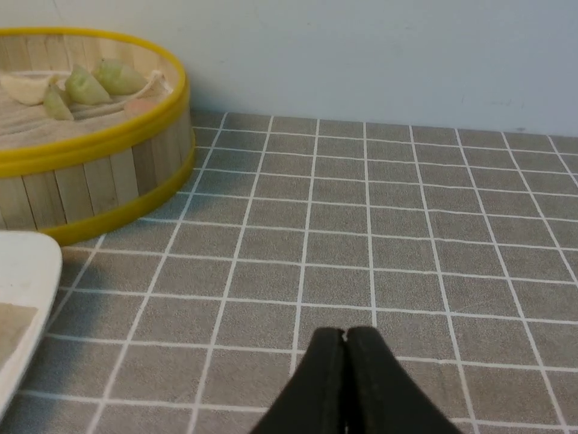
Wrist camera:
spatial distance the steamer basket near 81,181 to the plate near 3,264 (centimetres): 6.6
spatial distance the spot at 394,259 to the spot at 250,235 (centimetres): 10.0
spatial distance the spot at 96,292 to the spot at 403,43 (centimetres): 34.0
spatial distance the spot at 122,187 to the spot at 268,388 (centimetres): 17.3
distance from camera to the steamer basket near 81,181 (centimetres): 34.7
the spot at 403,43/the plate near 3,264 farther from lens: spot at 403,43
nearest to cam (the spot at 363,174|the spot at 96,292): spot at 96,292
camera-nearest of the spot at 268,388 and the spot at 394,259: spot at 268,388
